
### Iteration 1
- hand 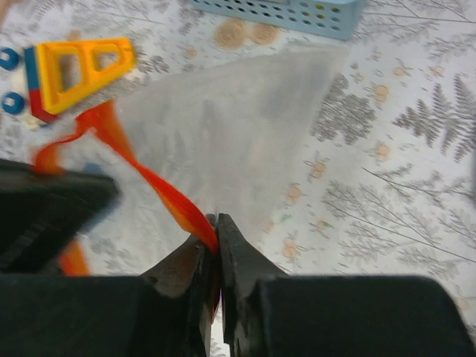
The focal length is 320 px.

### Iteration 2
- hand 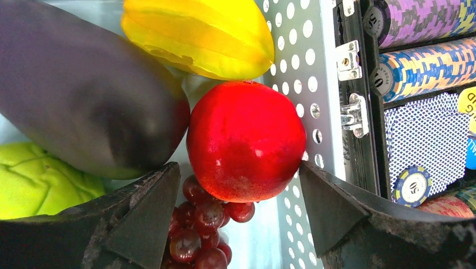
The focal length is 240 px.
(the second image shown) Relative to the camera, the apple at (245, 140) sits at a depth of 122 mm.

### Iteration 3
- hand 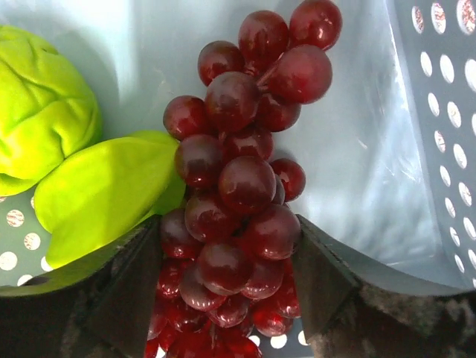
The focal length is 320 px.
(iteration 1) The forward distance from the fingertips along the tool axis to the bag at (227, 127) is 199 mm.
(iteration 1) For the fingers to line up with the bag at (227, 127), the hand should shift 11 mm right.
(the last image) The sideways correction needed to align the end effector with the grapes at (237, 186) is 4 mm right.
